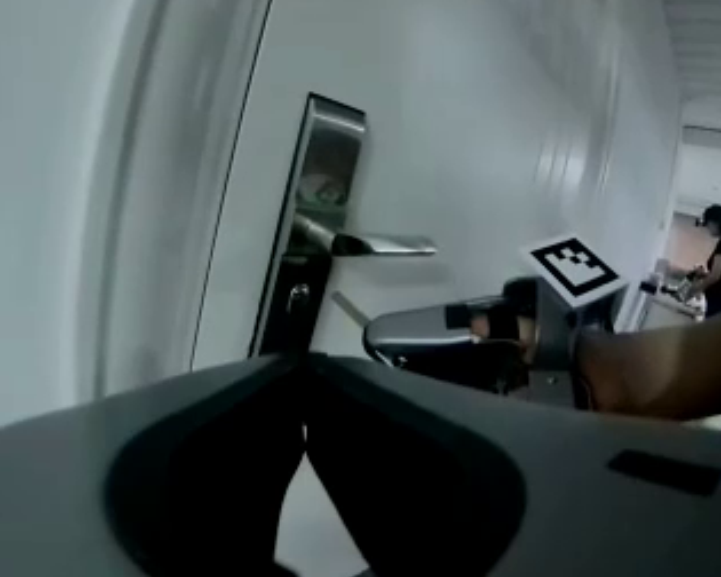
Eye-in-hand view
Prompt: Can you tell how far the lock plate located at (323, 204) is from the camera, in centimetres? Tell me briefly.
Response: Maybe 33 centimetres.

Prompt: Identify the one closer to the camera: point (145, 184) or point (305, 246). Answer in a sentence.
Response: The closer one is point (145, 184).

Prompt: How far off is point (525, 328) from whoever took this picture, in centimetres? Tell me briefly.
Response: Estimated at 23 centimetres.

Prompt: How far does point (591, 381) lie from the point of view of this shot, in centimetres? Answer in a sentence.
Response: It's roughly 22 centimetres from the lens.

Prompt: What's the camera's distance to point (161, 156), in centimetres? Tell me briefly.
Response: Around 20 centimetres.

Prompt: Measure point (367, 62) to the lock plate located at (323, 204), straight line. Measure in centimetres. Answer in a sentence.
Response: I get 15 centimetres.

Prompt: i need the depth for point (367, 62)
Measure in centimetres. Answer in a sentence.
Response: Its depth is about 30 centimetres.

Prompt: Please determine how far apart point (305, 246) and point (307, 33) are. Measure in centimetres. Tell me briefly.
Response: About 21 centimetres, straight-line.

